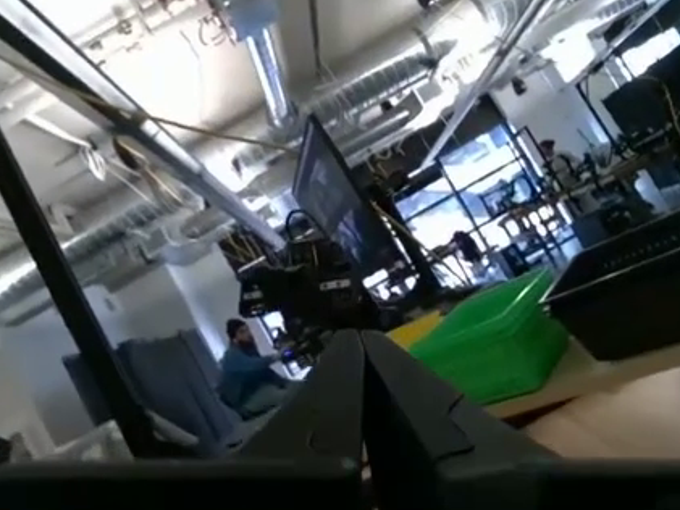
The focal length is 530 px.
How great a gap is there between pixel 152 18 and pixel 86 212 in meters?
1.923

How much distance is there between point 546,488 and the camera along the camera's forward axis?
3.9 centimetres

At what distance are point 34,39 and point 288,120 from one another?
8.134 feet

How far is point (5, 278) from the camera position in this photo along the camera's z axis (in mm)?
4076

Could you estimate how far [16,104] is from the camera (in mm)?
2664

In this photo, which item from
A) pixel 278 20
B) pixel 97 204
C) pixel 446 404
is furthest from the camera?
pixel 97 204

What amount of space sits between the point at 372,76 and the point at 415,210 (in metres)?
1.223

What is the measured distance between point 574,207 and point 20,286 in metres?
4.535

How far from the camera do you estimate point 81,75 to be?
2.223 metres

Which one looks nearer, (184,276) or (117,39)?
(117,39)

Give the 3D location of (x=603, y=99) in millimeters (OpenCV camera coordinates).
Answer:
(2095, -1243, 4257)

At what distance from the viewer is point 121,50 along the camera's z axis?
2774 millimetres

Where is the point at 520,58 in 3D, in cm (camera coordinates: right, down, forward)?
(160.5, -174.8, 472.9)

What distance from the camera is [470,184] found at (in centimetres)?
466.7

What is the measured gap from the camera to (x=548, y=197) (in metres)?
4.447

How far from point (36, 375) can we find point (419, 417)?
5293 mm

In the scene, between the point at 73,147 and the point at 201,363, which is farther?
the point at 201,363

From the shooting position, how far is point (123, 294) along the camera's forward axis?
4.797m

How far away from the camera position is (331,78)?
4.225 meters

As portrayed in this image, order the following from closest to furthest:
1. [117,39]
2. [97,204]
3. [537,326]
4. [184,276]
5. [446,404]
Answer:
[446,404]
[537,326]
[117,39]
[97,204]
[184,276]

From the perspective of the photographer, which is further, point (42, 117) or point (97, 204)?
point (97, 204)

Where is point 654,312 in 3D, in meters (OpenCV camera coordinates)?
(0.232, 0.043, 0.394)

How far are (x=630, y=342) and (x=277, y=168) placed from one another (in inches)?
174.44
